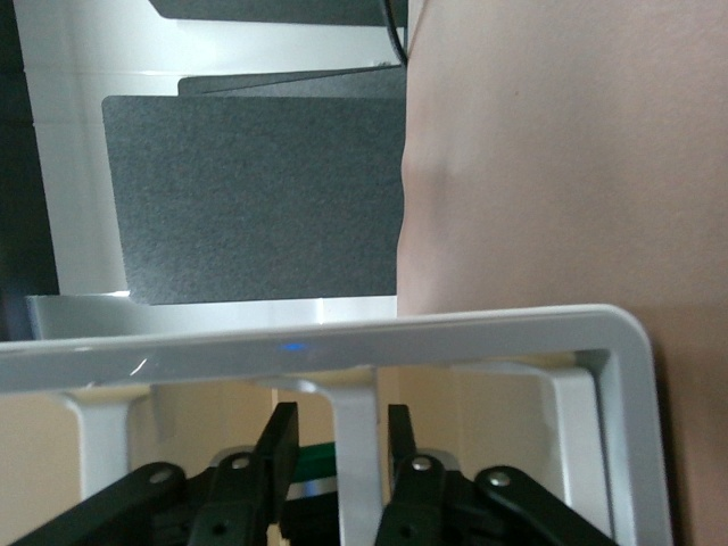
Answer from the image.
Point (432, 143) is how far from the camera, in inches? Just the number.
15.2
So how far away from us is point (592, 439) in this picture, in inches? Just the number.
5.1
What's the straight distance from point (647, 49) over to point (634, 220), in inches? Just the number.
2.0
